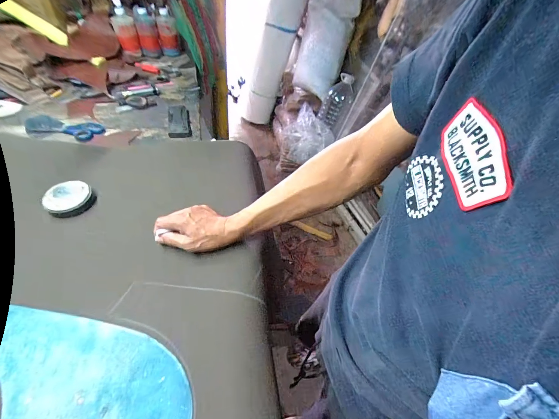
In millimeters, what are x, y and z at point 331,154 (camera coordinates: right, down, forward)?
(74, -78, 383)

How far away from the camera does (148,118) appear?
2.465 feet

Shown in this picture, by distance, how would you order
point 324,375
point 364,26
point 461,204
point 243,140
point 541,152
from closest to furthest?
1. point 541,152
2. point 461,204
3. point 324,375
4. point 364,26
5. point 243,140

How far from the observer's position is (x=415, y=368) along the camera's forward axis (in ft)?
0.814

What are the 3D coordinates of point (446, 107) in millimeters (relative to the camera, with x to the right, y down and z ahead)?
(141, -86, 227)

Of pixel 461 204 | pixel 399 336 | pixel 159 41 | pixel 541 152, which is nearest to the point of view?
pixel 541 152

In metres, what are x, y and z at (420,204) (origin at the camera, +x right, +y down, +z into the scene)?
(0.128, -0.005, 0.246)

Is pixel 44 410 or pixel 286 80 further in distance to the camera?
pixel 286 80

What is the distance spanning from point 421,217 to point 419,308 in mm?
85

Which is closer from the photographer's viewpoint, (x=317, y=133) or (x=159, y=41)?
(x=159, y=41)

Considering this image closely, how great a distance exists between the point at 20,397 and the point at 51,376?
0.032m

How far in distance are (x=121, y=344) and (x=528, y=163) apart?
1.529 ft

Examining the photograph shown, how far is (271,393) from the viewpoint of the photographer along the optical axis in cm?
47.3

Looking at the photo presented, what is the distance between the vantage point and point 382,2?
163.3 centimetres

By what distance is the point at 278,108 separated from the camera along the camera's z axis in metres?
2.213

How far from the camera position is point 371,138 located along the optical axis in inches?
12.84

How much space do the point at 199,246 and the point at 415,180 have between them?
330 millimetres

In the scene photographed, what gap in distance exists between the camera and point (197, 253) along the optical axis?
45.2 centimetres

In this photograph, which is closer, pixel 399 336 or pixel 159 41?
pixel 399 336

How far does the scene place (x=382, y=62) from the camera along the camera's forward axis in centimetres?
201.9

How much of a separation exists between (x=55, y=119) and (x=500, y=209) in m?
0.957

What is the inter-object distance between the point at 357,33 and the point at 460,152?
188.4 centimetres

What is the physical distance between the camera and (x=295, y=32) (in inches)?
76.53
